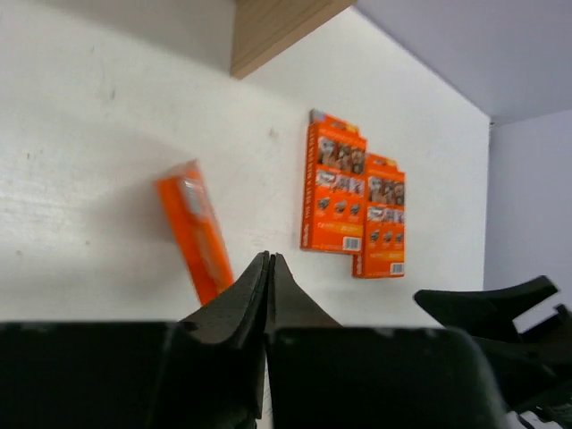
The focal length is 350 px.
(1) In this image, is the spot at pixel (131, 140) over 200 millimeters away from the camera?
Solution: yes
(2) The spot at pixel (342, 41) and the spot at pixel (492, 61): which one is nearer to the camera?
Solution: spot at pixel (342, 41)
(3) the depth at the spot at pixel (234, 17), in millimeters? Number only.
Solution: 429
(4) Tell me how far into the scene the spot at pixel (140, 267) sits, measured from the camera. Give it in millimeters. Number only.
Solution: 353
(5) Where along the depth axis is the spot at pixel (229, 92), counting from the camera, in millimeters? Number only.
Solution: 422
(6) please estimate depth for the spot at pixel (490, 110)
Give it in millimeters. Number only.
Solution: 828
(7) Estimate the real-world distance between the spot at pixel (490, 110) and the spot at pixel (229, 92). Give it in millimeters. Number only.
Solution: 696
